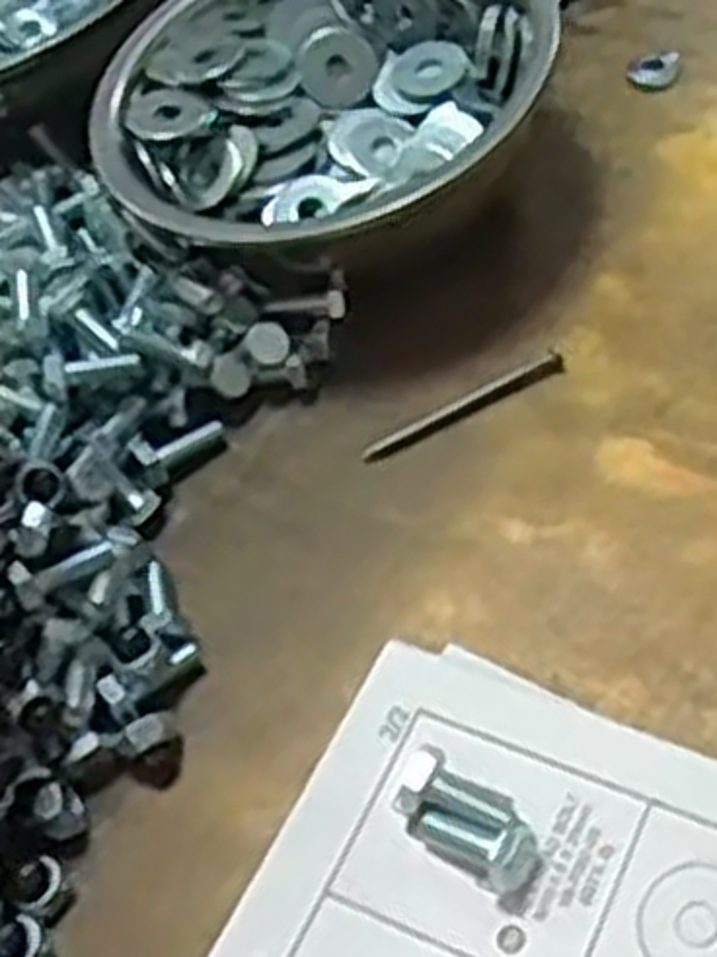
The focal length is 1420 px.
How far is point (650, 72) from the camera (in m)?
0.595
